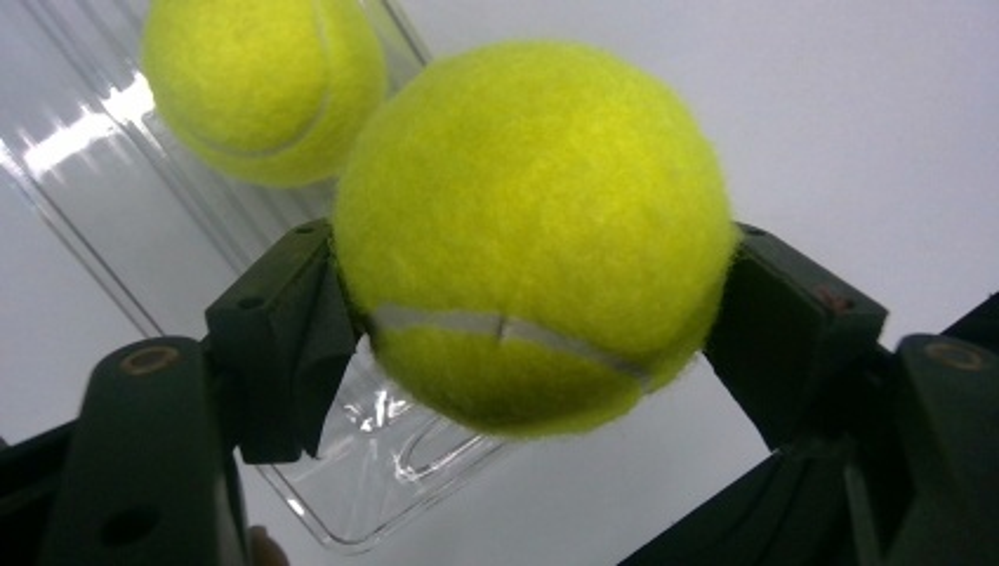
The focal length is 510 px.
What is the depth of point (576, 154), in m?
0.060
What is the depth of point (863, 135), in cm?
23.7
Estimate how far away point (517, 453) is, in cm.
23.1
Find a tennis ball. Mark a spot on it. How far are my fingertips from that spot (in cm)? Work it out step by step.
Where the fingertips would meet: at (522, 261), depth ≈ 10.8 cm
Tennis ball: at (536, 229), depth ≈ 5.9 cm
Forward = object depth - fingertip depth = 5.9 - 10.8 = -4.9 cm
Right of the fingertips ≈ -0.1 cm
Down from the fingertips ≈ -0.2 cm
Distance = √(forward² + right² + down²) = √((-4.9)² + (-0.1)² + (-0.2)²) = 4.9 cm
